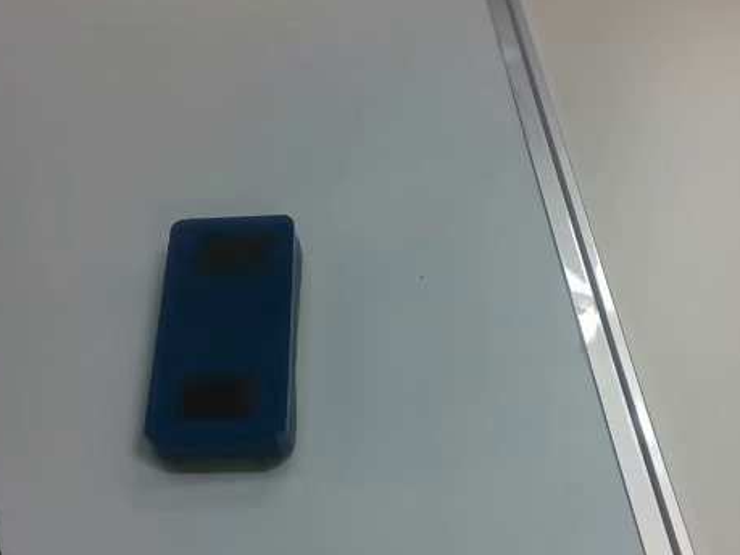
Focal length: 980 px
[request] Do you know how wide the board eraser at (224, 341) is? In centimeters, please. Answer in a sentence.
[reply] The width across the board eraser at (224, 341) works out to 5.7cm.
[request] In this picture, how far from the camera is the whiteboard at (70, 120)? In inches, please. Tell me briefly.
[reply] From the lens, the whiteboard at (70, 120) is about 20.0in away.
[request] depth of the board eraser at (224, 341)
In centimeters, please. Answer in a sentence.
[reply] The board eraser at (224, 341) appears at a camera distance of 39.7cm.
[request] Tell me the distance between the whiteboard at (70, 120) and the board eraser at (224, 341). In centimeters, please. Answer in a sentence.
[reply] The segment joining the whiteboard at (70, 120) and the board eraser at (224, 341) has a length of 18.6cm.
